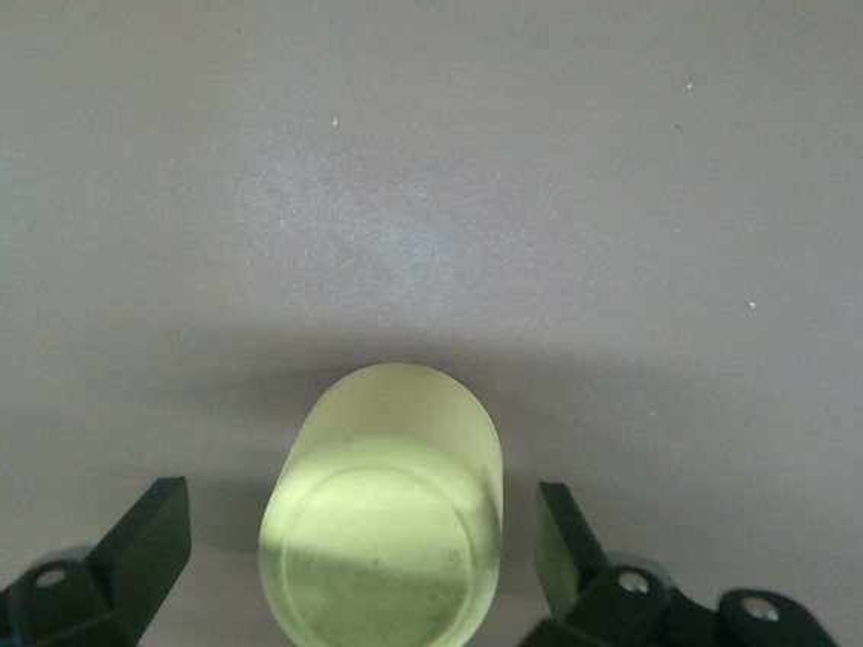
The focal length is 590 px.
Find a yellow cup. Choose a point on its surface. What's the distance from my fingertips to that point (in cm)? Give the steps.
Where the fingertips would meet: at (367, 498), depth ≈ 16.4 cm
Yellow cup: at (380, 528), depth ≈ 13.1 cm
Forward = object depth − fingertip depth = 13.1 − 16.4 = -3.3 cm
Right of the fingertips ≈ 0.5 cm
Down from the fingertips ≈ -0.5 cm
Distance = √(forward² + right² + down²) = √((-3.3)² + 0.5² + (-0.5)²) = 3.4 cm
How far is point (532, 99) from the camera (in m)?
0.22
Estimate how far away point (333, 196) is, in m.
0.22
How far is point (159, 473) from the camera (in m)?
0.22
